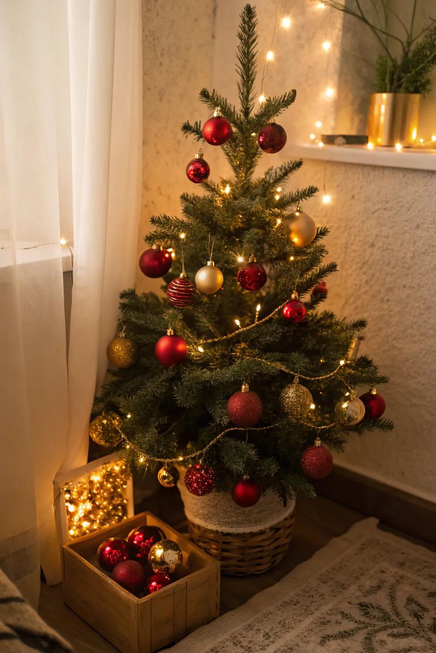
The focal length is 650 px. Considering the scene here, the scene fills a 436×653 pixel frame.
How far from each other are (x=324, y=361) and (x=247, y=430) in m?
0.23

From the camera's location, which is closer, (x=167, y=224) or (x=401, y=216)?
(x=167, y=224)

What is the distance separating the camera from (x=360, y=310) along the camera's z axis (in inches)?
71.1

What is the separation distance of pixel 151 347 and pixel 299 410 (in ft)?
1.36

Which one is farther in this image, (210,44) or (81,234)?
(210,44)

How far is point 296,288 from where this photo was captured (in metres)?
1.45

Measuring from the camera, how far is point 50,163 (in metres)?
1.35

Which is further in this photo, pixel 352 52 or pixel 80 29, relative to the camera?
pixel 352 52

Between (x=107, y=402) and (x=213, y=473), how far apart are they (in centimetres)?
35

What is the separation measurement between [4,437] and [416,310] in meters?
1.05

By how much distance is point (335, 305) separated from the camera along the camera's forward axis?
1.85 metres

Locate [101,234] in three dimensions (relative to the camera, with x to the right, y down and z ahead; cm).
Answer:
(-26, -20, 144)

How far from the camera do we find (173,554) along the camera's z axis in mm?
1403

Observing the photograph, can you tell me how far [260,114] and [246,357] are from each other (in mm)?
509

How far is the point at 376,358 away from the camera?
179 centimetres

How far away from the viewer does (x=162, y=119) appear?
71.2 inches

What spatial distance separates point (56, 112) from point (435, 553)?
57.4 inches

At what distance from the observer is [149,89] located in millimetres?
1762

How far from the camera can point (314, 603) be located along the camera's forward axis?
1.50 m

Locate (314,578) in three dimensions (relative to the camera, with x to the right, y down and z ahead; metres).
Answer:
(0.23, 0.62, 1.59)

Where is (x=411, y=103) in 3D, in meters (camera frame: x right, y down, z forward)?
(0.51, -0.59, 1.72)
